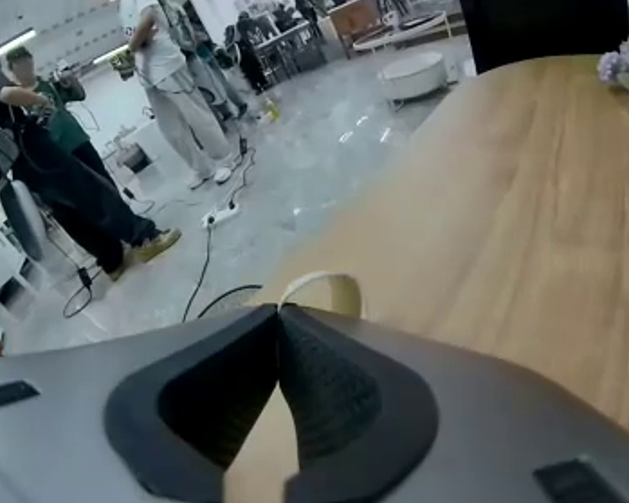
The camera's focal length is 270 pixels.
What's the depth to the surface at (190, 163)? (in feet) 6.1 ft
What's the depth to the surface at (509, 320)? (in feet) 0.6 ft
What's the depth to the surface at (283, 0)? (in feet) 10.8 ft
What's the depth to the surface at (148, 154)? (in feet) 12.4 ft
